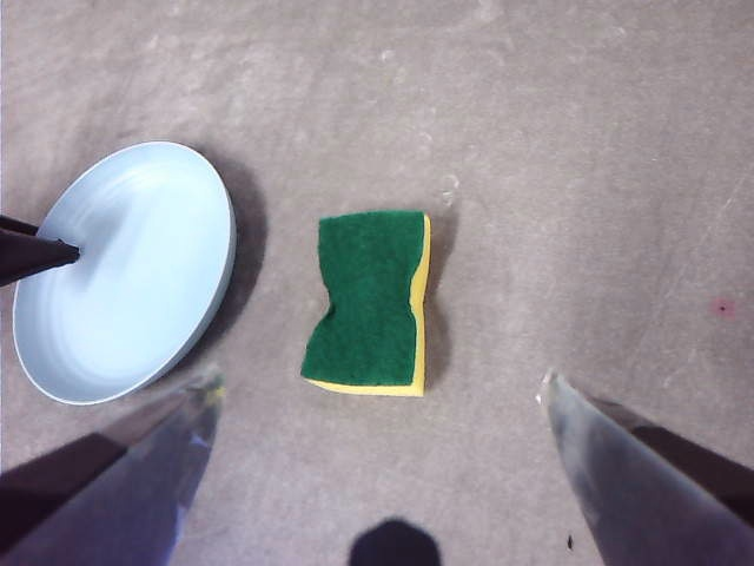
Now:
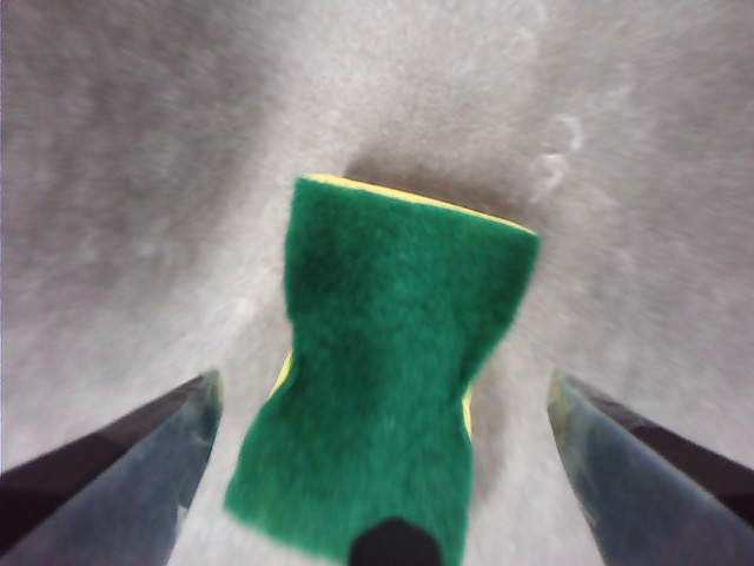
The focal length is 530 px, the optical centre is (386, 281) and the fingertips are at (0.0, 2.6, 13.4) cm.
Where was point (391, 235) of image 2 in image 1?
[357, 226]
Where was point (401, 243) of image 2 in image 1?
[361, 228]
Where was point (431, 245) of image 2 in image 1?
[375, 226]
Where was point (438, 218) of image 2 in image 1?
[375, 215]
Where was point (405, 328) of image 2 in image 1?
[368, 263]
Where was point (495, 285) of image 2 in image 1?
[407, 237]
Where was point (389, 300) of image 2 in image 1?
[359, 253]
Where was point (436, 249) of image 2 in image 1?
[377, 227]
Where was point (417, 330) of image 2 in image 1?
[375, 265]
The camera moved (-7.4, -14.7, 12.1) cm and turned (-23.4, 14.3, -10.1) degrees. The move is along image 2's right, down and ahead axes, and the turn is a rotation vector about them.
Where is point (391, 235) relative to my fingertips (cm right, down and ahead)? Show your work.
Match in image 1: (357, 226)
Lens distortion: small
Without the rotation = (357, 226) rotated by (23.4, -14.3, 10.1) degrees = (238, -45)
Shift in y = -45 - 235 = -280 px
Pixels from centre = -45 - 281 = -326 px
Depth = (focal length * move down - pixels from centre * move ahead) / shift = (530 * (-14.7) - (-326) * 12.1) / (-280) = (-7791 - (-3944.6)) / (-280) = -3846.4 / (-280) = 13.7 cm
Right of the camera = (x - centre x) * depth / focal length = (391 - 386) * 13.7 / 530 = 0.1 cm
Down from the camera = (y - centre y) * depth / focal length = (235 - 281) * 13.7 / 530 = -1.2 cm
From the fingertips = (right, down, depth) - fingertips = (0.1, -1.2, 13.7) - (0.0, 2.6, 13.4) = (0.1, -3.8, 0.3) cm
Between the fingers? no
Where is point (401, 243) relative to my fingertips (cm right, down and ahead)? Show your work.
Match in image 1: (361, 228)
Lens distortion: small
Without the rotation = (361, 228) rotated by (23.4, -14.3, 10.1) degrees = (243, -41)
Shift in y = -41 - 243 = -284 px
Pixels from centre = -41 - 281 = -322 px
Depth = (focal length * move down - pixels from centre * move ahead) / shift = (530 * (-14.7) - (-322) * 12.1) / (-284) = (-7791 - (-3896.2)) / (-284) = -3894.8 / (-284) = 13.7 cm
Right of the camera = (x - centre x) * depth / focal length = (401 - 386) * 13.7 / 530 = 0.4 cm
Down from the camera = (y - centre y) * depth / focal length = (243 - 281) * 13.7 / 530 = -1.0 cm
From the fingertips = (right, down, depth) - fingertips = (0.4, -1.0, 13.7) - (0.0, 2.6, 13.4) = (0.4, -3.6, 0.3) cm
Between the fingers? no
